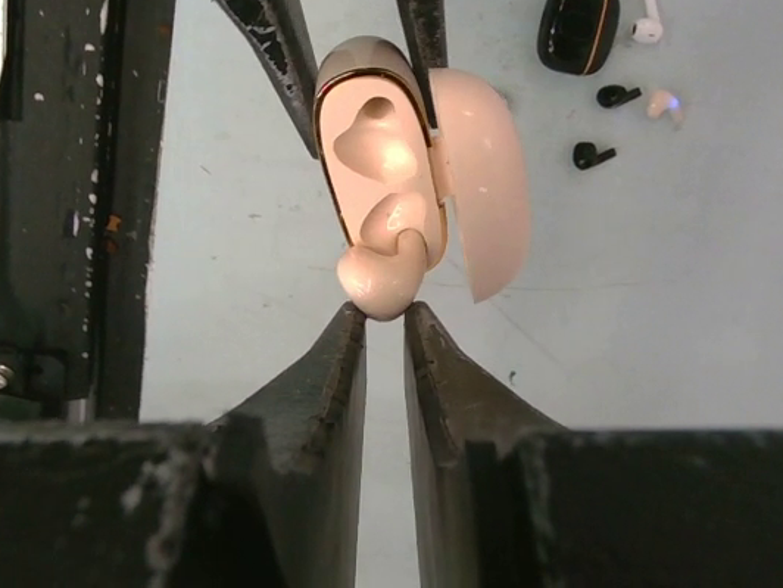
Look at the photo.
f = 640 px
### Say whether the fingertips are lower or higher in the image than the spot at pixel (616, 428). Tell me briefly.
In the image, the fingertips appear higher than the spot at pixel (616, 428).

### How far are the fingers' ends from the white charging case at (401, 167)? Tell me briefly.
Estimated at 3.8 centimeters.

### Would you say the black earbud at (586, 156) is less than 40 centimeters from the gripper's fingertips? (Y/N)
Y

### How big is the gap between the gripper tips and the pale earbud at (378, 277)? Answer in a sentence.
That's about 1.8 centimeters.

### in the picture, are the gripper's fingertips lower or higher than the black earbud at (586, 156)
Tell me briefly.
The gripper's fingertips are lower in the picture.

